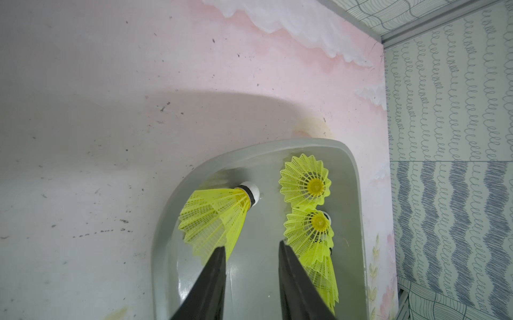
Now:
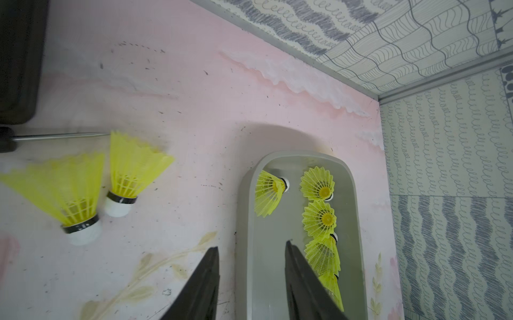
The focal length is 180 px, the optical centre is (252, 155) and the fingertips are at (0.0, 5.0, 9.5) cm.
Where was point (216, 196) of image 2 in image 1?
[118, 246]
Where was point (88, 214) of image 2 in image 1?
out of view
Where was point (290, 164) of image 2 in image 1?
[262, 158]
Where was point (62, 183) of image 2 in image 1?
out of view
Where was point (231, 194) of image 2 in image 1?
[149, 234]
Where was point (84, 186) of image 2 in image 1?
out of view
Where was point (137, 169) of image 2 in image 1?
out of view
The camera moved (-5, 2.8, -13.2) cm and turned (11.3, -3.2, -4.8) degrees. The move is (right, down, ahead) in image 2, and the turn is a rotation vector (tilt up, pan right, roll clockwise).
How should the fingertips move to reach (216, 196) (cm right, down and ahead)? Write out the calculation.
Same point in image 1: (118, 246)
Lens distortion: small
Without the rotation = (118, 246) rotated by (-11.3, 3.2, 4.8) degrees = (109, 278)
Disparity in x = 109 − 216 = -107 px
Pixels from centre = 109 − 252 = -143 px
Depth = (focal length × move right − pixels from centre × move ahead) / disparity = (180 × (-5) − (-143) × (-13.2)) / (-107) = (-900 − 1887.6) / (-107) = -2787.6 / (-107) = 26.1 cm
Right of the camera ≈ -5.3 cm
Down from the camera ≈ 5.6 cm
Offset = (right, down, depth) − fingertips = (-5.3, 5.6, 26.1) − (0.0, 5.0, 9.5) = (-5.3, 0.6, 16.6) cm
Between the fingers? no
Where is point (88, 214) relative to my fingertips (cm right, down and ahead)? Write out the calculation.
Same point in image 1: out of view, so can't triangulate
Depth by eye ≈ 16.7 cm
Right of the camera ≈ -15.2 cm
Down from the camera ≈ 5.1 cm
Offset = (right, down, depth) − fingertips = (-15.2, 5.1, 16.7) − (0.0, 5.0, 9.5) = (-15.2, 0.1, 7.2) cm
Between the fingers? no
